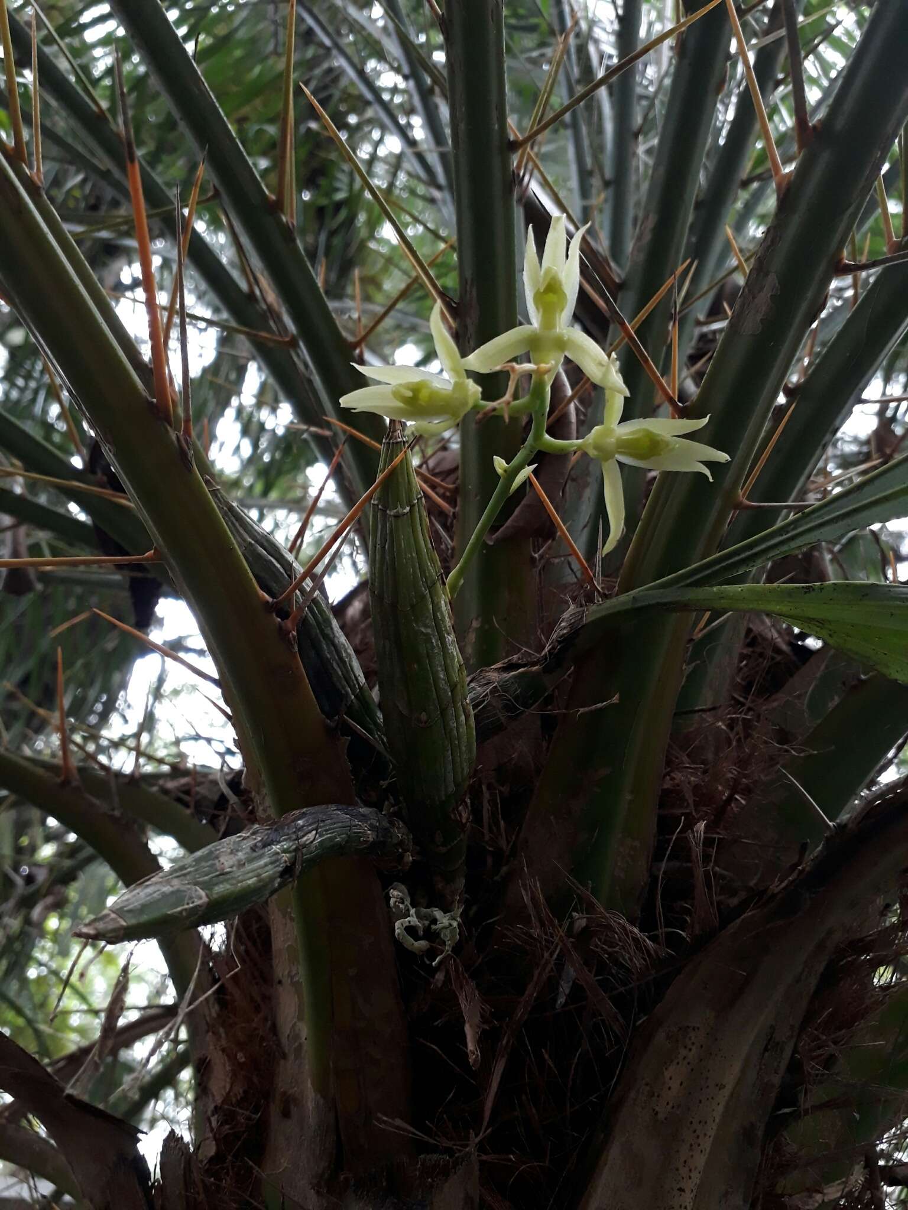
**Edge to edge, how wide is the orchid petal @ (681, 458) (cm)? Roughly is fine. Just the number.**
1

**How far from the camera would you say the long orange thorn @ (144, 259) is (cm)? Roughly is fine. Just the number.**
46

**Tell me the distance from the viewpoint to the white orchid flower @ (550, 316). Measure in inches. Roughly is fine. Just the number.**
18

